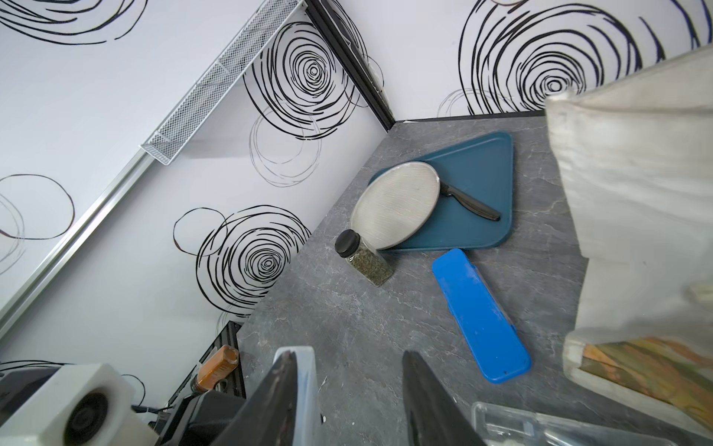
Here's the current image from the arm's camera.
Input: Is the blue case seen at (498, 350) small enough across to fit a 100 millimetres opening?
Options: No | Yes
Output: Yes
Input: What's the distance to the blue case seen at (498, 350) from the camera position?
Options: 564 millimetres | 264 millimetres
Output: 264 millimetres
